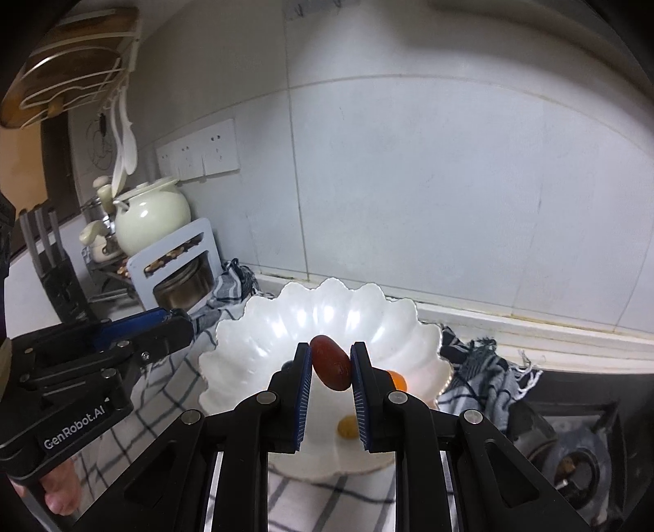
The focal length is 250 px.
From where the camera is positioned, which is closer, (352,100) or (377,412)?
(377,412)

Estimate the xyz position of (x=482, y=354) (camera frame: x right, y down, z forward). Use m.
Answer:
(0.196, 0.094, 0.275)

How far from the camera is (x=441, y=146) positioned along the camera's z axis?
9.61 inches

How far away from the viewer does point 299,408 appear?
0.076m

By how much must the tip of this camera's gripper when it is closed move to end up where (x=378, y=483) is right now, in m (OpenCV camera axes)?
(0.046, 0.163, 0.058)

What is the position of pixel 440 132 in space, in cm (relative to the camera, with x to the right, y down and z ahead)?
(12.7, -17.3, 23.5)

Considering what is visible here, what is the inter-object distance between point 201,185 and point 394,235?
1.204 feet

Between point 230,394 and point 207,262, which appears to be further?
point 207,262

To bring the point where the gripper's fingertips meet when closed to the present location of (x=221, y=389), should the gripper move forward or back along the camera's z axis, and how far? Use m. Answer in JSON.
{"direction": "forward", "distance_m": 0.118}

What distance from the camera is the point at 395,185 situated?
293mm

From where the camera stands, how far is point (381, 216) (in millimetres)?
324

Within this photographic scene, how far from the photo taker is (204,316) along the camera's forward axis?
0.394 metres

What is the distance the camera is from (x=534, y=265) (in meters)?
0.260

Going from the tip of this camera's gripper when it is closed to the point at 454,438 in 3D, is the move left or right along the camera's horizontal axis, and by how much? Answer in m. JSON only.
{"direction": "right", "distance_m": 0.038}

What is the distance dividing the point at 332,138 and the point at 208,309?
0.342 meters

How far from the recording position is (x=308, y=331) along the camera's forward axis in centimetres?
36.2

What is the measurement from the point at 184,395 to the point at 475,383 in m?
0.386

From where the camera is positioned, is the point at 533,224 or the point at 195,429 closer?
the point at 195,429

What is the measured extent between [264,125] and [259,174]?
0.080 m

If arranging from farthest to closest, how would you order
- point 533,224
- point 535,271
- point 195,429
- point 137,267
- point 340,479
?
point 137,267, point 535,271, point 533,224, point 340,479, point 195,429

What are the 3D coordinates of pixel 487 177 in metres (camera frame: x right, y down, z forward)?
(0.186, -0.123, 0.238)

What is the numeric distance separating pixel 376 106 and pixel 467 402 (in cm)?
36.7

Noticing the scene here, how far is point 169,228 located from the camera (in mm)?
358

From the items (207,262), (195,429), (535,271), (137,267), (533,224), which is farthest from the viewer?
(207,262)

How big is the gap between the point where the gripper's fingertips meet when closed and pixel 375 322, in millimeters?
232

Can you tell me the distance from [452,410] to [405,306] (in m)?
0.152

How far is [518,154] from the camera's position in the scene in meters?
0.206
